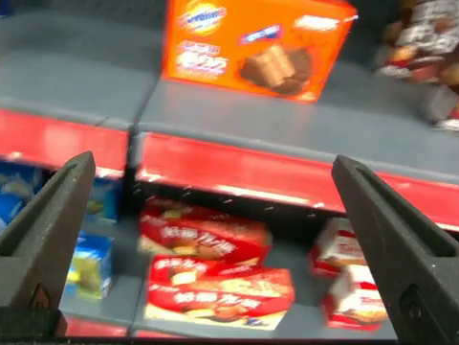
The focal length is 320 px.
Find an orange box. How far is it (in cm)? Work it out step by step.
Pixel: (257, 48)
Opposite edges: (166, 34), (338, 53)
Size in pixels = √((338 - 166)² + (53 - 34)²) = 173 px
Actual size ≈ 18.2 cm
Depth = focal length · actual size / size in pixels = 320 · 18.2 / 173 = 33.7 cm
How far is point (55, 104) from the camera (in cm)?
28.8
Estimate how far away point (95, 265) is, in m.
0.509
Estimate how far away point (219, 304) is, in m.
0.522
